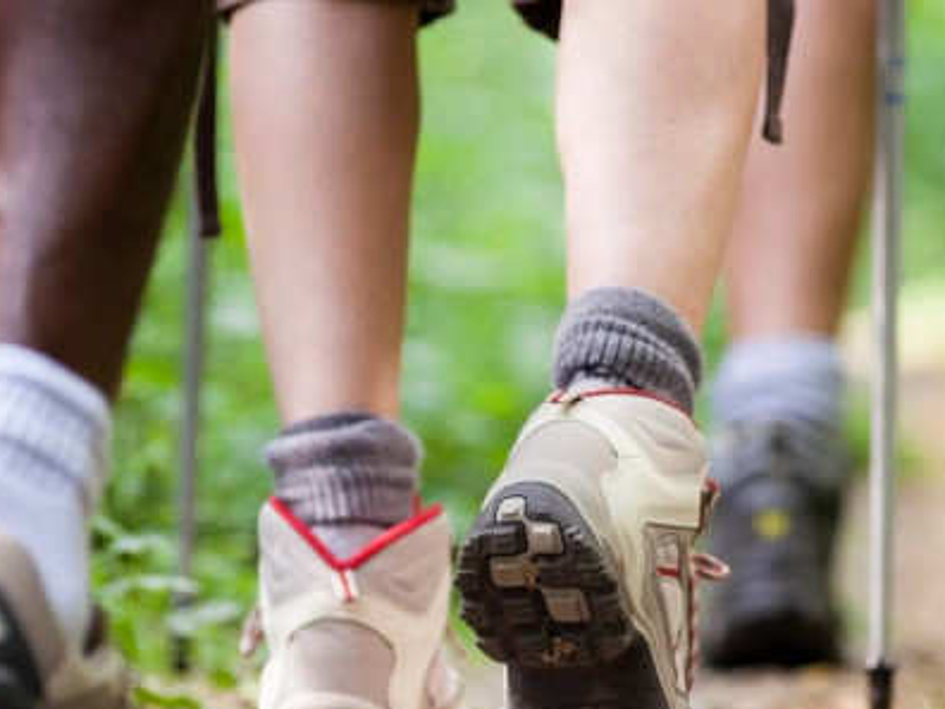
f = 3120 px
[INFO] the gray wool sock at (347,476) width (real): 8 cm
